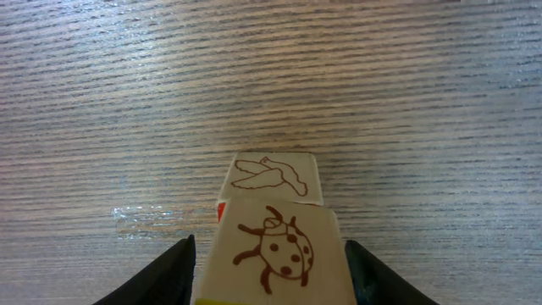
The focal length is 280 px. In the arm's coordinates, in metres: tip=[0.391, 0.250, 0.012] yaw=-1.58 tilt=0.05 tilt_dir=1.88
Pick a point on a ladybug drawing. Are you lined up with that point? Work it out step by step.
Ladybug drawing: pixel (275, 250)
Where the gripper would land: (271, 213)
Offset right in the image: about 0.003 m
Offset up in the image: about 0.027 m (measured in the arm's xy plane; from this camera angle, the point appears below the landing spot)
Image right, in the arm's axes = (cos(yaw), sin(yaw)) = (cos(-1.58), sin(-1.58)) = (-0.009, -1.000)
Image up, in the arm's axes = (-sin(yaw), cos(yaw)) = (1.000, -0.009)
Move = offset right * image right + offset up * image up = 0.003 * (-0.009, -1.000) + 0.027 * (1.000, -0.009) = (0.027, -0.003) m
Goal = tip + move = (0.391, 0.250) + (0.027, -0.003) = (0.418, 0.247) m
Distance to move = sqrt(0.027^2 + (-0.003)^2) = 0.027 m
Lined up (within 0.02 m)? 0.027 >= 0.02, so no
